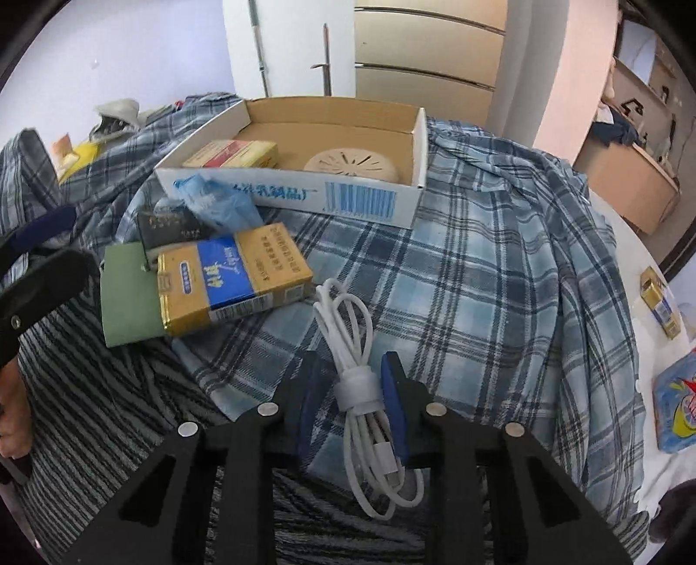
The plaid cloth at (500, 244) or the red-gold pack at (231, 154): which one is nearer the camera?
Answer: the plaid cloth
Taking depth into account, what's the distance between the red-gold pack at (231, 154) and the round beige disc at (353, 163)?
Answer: roughly 11.9 centimetres
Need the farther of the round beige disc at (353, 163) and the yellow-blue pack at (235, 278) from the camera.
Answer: the round beige disc
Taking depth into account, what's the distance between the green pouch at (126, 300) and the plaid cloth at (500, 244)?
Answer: roughly 27.1 centimetres
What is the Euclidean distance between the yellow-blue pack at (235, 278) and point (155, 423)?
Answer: roughly 8.9 centimetres
